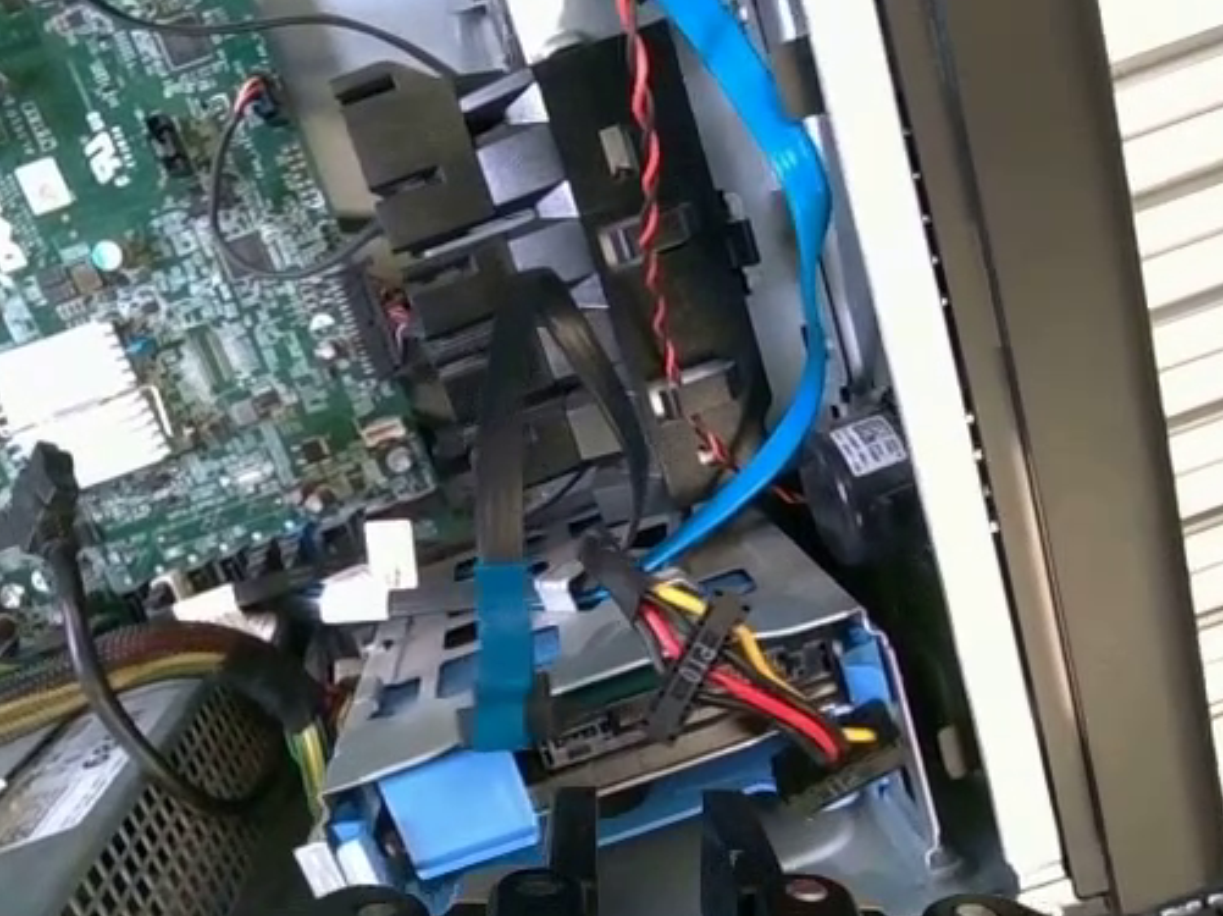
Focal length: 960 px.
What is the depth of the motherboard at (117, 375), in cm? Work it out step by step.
Real size ~ 16.8 cm
Edge pixels: (117, 25), (117, 592)
Size in pixels = 592 - 25 = 567 px
Depth = focal length * real size / size in pixels = 960 * 16.8 / 567 = 28.4 cm
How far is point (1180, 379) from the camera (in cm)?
34.5
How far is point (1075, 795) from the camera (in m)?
0.182
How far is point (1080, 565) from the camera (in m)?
0.167
